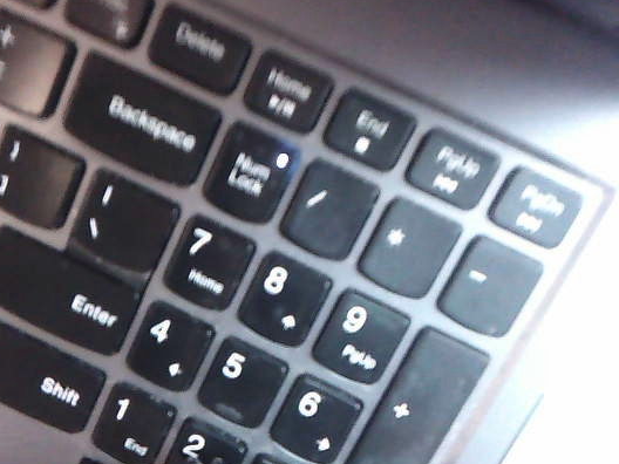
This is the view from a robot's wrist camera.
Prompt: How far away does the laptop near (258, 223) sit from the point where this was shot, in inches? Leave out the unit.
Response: 3.7

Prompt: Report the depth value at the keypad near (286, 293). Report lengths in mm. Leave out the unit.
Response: 97

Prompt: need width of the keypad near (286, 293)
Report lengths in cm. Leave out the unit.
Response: 1.3

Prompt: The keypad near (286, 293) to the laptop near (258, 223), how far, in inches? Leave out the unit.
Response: 0.5

